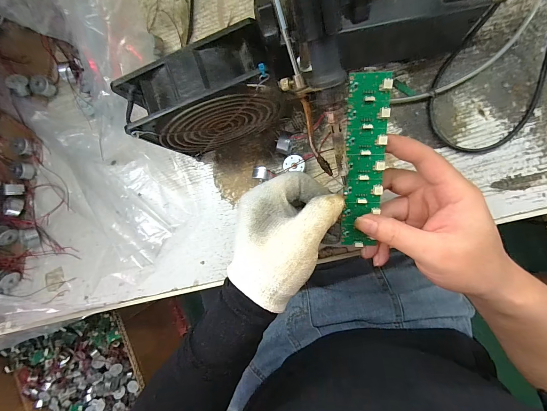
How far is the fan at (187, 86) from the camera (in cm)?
24.6
